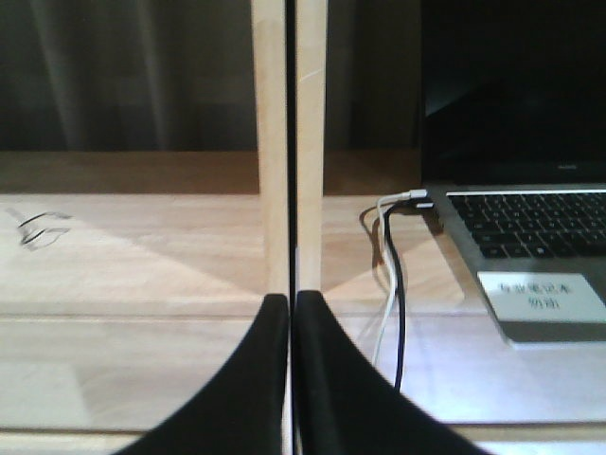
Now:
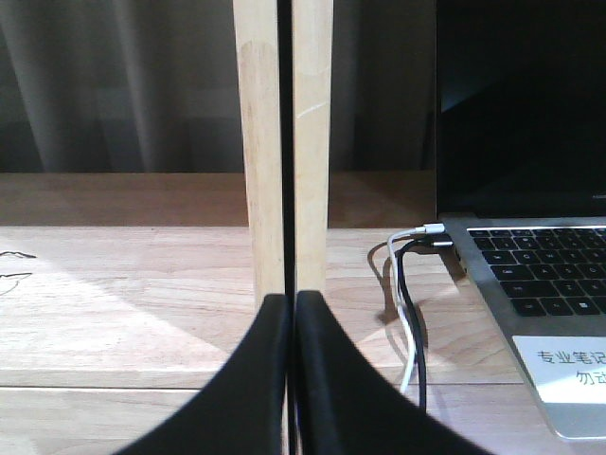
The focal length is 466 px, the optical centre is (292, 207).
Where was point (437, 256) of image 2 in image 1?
[420, 216]
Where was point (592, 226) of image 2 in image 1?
[555, 191]
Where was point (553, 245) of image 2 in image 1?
[520, 205]
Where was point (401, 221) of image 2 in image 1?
[389, 189]
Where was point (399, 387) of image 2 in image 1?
[382, 315]
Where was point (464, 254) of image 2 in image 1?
[442, 213]
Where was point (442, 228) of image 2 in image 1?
[425, 193]
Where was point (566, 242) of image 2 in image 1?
[532, 203]
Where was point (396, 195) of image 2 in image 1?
[386, 169]
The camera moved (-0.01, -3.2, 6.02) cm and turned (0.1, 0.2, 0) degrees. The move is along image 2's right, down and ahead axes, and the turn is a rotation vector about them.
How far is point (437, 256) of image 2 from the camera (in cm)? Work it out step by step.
In image 1: (420, 216)
Lens distortion: small
Corrected for the turn = (420, 216) rotated by (-0.1, -0.2, 0) degrees = (418, 217)
Disparity in y = 217 - 256 = -39 px
Pixels from centre = 217 - 207 = 10 px
Depth = (focal length * move down - pixels from centre * move ahead) / disparity = (466 * (-3.2) - 10 * 6.02) / (-39) = (-1491.2 - 60.2) / (-39) = -1551.4 / (-39) = 39.8 cm
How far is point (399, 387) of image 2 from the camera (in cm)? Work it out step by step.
In image 1: (382, 315)
Lens distortion: small
Corrected for the turn = (382, 315) rotated by (-0.1, -0.2, 0) degrees = (380, 316)
Disparity in y = 316 - 387 = -71 px
Pixels from centre = 316 - 207 = 109 px
Depth = (focal length * move down - pixels from centre * move ahead) / disparity = (466 * (-3.2) - 109 * 6.02) / (-71) = (-1491.2 - 656.18) / (-71) = -2147.38 / (-71) = 30.2 cm
